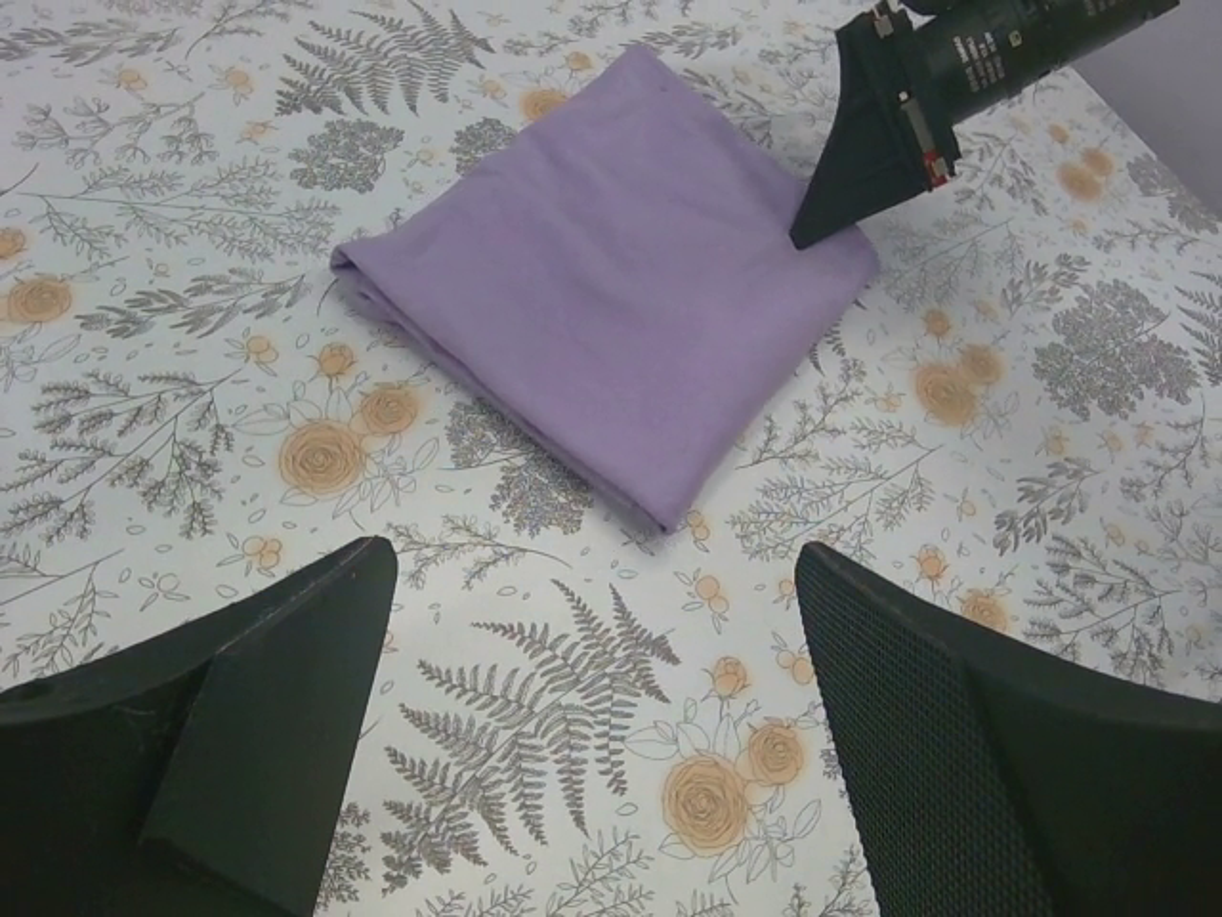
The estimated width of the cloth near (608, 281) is 21.6 centimeters.
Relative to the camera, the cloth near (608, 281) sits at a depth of 42.0 centimeters.
